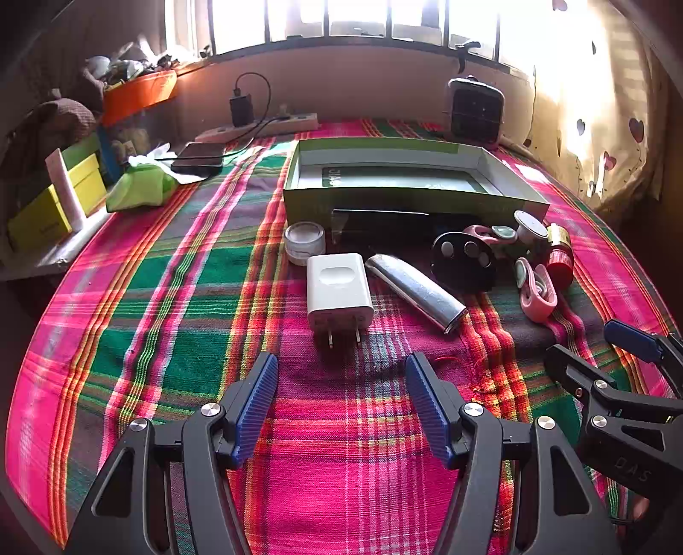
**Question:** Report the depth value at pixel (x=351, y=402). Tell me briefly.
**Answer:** 11.3 centimeters or so.

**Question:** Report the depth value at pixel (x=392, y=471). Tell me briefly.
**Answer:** 9.0 centimeters or so.

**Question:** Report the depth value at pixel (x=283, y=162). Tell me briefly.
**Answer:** 31.0 centimeters or so.

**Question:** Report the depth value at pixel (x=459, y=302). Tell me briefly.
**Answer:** 15.2 centimeters or so.

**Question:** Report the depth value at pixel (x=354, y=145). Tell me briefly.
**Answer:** 28.0 centimeters or so.

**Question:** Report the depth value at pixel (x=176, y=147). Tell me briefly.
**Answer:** 49.6 centimeters or so.

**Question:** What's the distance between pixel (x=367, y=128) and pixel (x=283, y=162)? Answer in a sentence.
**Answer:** It's about 24.7 centimeters.

